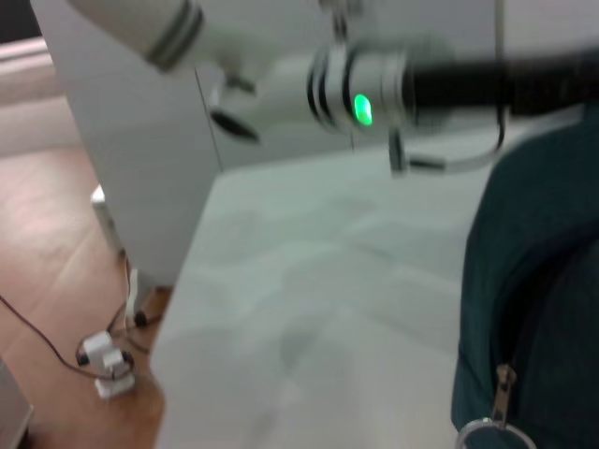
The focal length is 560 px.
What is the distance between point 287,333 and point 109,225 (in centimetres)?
186.2

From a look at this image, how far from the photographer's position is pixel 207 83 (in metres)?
1.497

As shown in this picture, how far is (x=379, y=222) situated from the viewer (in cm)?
57.1

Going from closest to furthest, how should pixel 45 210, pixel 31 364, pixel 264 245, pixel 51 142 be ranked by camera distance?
pixel 264 245
pixel 31 364
pixel 45 210
pixel 51 142

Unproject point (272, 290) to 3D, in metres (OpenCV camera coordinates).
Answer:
(-0.028, 0.054, 0.486)

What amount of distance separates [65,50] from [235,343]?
1.319 m

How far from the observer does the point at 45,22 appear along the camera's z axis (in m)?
1.449

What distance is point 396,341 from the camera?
0.404m

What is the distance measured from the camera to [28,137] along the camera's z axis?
3.804m

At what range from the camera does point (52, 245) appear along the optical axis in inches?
92.39

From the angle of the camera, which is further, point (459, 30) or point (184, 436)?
point (459, 30)

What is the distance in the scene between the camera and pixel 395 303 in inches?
17.55

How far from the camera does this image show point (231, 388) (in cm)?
38.3

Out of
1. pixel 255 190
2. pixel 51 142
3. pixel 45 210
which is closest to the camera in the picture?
pixel 255 190

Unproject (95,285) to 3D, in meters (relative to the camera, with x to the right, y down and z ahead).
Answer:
(-0.737, 0.206, 2.004)

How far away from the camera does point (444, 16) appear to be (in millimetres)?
1269

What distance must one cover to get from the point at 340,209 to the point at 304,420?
297mm

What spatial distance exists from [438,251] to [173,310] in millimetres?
237

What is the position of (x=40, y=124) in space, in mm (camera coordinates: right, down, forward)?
(-1883, -729, 4062)

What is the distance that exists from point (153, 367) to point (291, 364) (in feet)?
0.336

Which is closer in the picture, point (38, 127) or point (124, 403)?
point (124, 403)

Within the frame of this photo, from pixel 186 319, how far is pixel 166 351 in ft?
0.129

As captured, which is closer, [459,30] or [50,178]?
[459,30]
